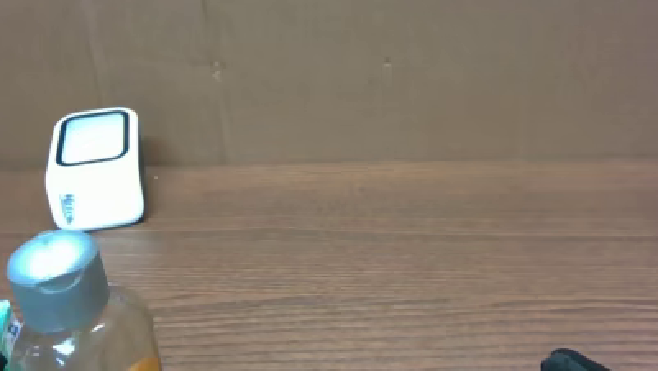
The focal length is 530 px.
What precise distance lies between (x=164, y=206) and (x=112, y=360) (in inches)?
15.14

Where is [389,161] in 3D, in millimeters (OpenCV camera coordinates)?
(70, -28, 634)

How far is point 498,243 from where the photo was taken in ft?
1.54

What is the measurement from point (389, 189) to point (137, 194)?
25.8 centimetres

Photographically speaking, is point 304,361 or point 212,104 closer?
point 304,361

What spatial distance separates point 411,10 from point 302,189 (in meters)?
0.22

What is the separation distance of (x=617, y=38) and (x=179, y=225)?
1.577 feet

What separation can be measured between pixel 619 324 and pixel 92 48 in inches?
22.92

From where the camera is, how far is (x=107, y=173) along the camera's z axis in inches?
19.60

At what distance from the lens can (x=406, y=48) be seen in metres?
0.58

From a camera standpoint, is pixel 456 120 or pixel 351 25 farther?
pixel 456 120

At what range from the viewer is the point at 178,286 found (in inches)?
16.91

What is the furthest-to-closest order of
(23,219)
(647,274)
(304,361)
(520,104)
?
(520,104) > (23,219) > (647,274) > (304,361)

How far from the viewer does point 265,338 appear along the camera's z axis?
372mm

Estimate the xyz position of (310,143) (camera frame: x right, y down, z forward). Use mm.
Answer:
(-23, -50, 634)

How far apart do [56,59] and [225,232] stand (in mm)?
319

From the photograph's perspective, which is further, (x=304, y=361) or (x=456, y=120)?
(x=456, y=120)

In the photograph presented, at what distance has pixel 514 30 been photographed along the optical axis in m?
0.56

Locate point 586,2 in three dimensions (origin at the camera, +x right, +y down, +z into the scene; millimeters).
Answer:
(255, -182, 547)

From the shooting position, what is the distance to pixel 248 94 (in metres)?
0.61

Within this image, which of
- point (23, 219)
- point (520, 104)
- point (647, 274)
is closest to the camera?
point (647, 274)

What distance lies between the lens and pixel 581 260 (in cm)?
44.4

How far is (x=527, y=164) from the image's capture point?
607mm
